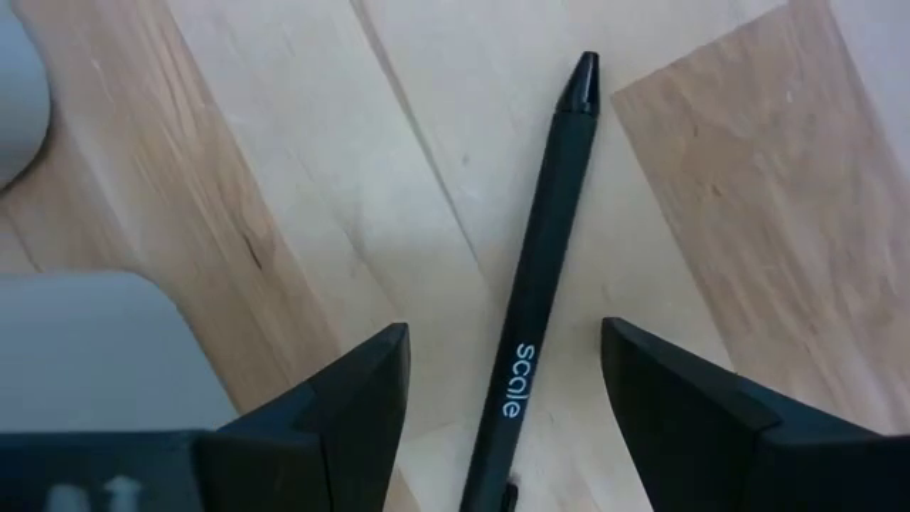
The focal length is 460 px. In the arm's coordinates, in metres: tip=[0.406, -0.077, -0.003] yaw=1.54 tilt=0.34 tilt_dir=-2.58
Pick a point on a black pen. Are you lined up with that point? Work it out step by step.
Black pen: pixel (538, 278)
Going straight down, the gripper lands at: (502, 340)
Error right in the picture: about 0.009 m
Error up in the picture: about 0.015 m
Picture right, in the arm's axes = (cos(yaw), sin(yaw)) = (cos(1.54), sin(1.54)) = (0.031, 1.000)
Picture up, in the arm's axes = (-sin(yaw), cos(yaw)) = (-1.000, 0.031)
Move = error right * picture right + error up * picture up = 0.009 * (0.031, 1.000) + 0.015 * (-1.000, 0.031) = (-0.015, 0.009) m
New position = tip + move = (0.406, -0.077) + (-0.015, 0.009) = (0.391, -0.068) m
Distance to move = sqrt((-0.015)^2 + 0.009^2) = 0.017 m
Lined up (within 0.02 m)? 0.017 < 0.02, so yes
